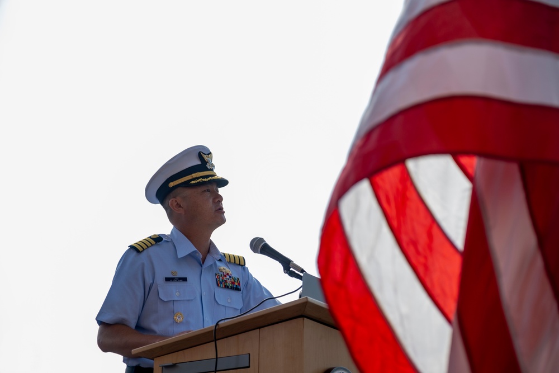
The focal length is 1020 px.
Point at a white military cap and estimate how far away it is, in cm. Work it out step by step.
Position in the image: (183, 174)
Edge pixels: (145, 190), (212, 161)
Size in the image = √((212 - 145)² + (190 - 161)²) = 73 px
Real size ≈ 27.1 cm
Depth = focal length · real size / size in the image = 1020 · 27.1 / 73 = 378.7 cm
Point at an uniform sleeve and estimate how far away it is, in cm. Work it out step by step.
Position in the image: (127, 291)
Edge pixels: (115, 323), (140, 253)
Size in the image = √((140 - 115)² + (323 - 253)²) = 74 px
Real size ≈ 24.0 cm
Depth = focal length · real size / size in the image = 1020 · 24.0 / 74 = 330.8 cm
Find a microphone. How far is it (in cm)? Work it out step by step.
Position in the image: (273, 254)
Edge pixels: (250, 240), (303, 273)
Size in the image = √((303 - 250)² + (273 - 240)²) = 62 px
Real size ≈ 18.5 cm
Depth = focal length · real size / size in the image = 1020 · 18.5 / 62 = 304.4 cm
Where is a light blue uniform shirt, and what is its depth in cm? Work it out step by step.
Position in the image: (176, 291)
Edge pixels: (105, 298), (263, 286)
Size in the image = √((263 - 105)² + (298 - 286)²) = 158 px
Real size ≈ 52.5 cm
Depth = focal length · real size / size in the image = 1020 · 52.5 / 158 = 338.9 cm
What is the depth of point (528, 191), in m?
1.93
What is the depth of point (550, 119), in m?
1.89
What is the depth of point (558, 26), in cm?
195.7
